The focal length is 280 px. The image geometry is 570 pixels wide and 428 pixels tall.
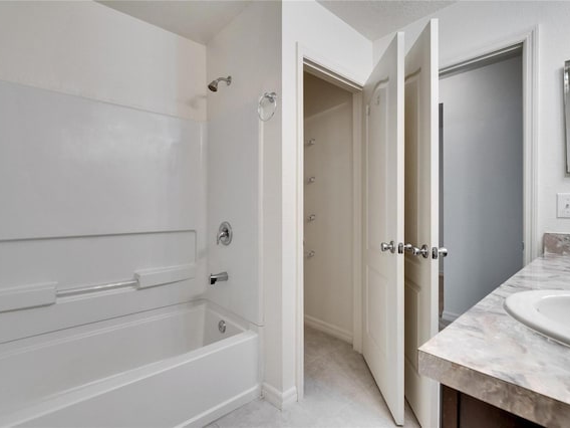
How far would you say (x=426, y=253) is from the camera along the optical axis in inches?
53.1

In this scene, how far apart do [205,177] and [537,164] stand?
202cm

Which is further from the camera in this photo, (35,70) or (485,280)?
(485,280)

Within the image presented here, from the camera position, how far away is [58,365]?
1.50 metres

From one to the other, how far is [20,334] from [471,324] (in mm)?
1990

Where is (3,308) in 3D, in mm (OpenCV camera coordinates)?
(-1421, 478, 1378)

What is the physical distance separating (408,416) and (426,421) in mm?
176

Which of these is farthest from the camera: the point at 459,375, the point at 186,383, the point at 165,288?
the point at 165,288

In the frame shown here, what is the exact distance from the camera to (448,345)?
514 mm

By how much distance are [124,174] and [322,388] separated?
1.81 m

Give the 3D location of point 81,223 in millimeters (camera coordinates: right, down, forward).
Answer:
(-1195, 55, 1620)

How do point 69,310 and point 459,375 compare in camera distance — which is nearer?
point 459,375

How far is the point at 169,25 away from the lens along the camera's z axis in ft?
6.29

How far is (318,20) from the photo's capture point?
1.74 m

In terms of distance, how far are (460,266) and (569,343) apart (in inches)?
96.6

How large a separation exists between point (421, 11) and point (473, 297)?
2.32m

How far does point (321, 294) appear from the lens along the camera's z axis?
8.53ft

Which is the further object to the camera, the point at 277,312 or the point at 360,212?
the point at 360,212

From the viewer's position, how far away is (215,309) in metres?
2.01

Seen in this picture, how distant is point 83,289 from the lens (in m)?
1.62

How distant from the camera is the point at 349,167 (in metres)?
2.31

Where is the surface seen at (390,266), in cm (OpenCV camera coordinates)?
(56, 28, 154)

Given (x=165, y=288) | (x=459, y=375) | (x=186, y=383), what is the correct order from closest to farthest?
(x=459, y=375) → (x=186, y=383) → (x=165, y=288)
